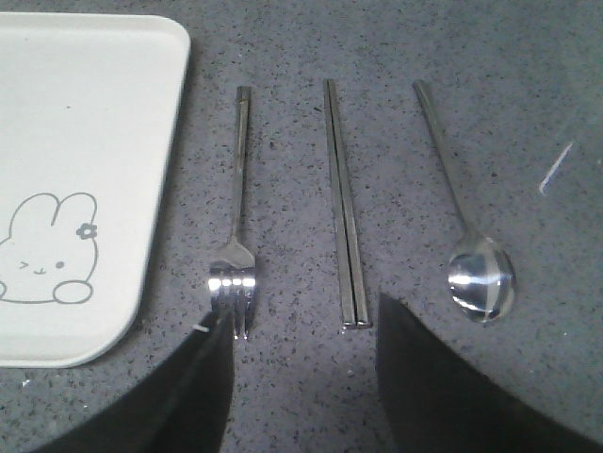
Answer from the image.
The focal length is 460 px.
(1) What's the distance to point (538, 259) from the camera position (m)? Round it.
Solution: ~0.27 m.
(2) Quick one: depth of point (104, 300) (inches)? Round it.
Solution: ~10 in.
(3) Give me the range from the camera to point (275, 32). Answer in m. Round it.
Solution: ~0.37 m.
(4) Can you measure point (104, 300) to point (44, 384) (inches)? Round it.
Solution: ~2 in.
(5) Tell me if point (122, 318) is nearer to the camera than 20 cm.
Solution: No.
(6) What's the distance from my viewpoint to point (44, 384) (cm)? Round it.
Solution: ~23 cm.
